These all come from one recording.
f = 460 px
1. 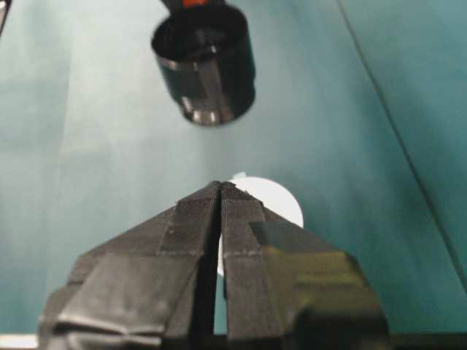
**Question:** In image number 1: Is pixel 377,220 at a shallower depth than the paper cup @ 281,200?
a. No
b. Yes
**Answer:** a. No

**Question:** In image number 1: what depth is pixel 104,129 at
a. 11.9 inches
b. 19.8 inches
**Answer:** b. 19.8 inches

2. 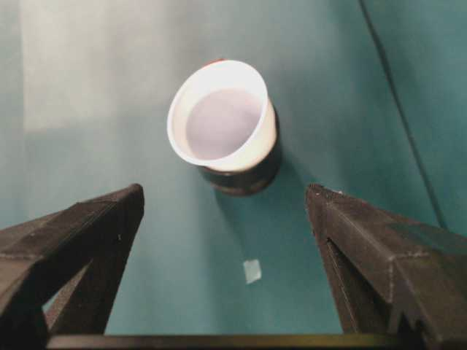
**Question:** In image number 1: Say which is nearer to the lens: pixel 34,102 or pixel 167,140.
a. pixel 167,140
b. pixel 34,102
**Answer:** a. pixel 167,140

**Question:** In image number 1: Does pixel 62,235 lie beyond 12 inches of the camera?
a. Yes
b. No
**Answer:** a. Yes

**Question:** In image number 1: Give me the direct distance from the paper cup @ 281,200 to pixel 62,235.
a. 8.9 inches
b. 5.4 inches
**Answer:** a. 8.9 inches

